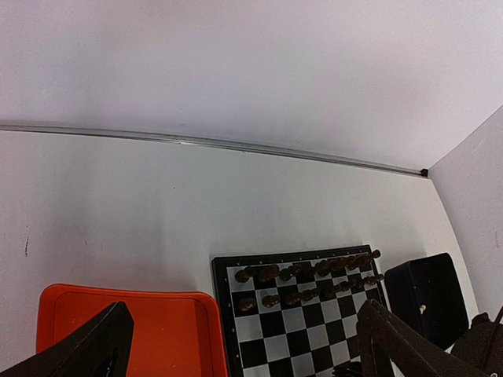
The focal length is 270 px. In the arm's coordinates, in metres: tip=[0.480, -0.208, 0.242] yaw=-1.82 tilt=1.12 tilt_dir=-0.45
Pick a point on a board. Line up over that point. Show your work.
Board: pixel (302, 334)
Where the gripper would land: (167, 340)
Offset right in the image: about 0.169 m
Offset up in the image: about 0.013 m
Image right, in the arm's axes = (cos(yaw), sin(yaw)) = (cos(-1.82), sin(-1.82)) = (-0.247, -0.969)
Image up, in the arm's axes = (-sin(yaw), cos(yaw)) = (0.969, -0.247)
Move = offset right * image right + offset up * image up = 0.169 * (-0.247, -0.969) + 0.013 * (0.969, -0.247) = (-0.029, -0.167) m
Target = tip + move = (0.480, -0.208) + (-0.029, -0.167) = (0.451, -0.375) m
Length of the move = sqrt((-0.029)^2 + (-0.167)^2) = 0.169 m
Lined up already (within 0.02 m)? 0.169 >= 0.02, so no
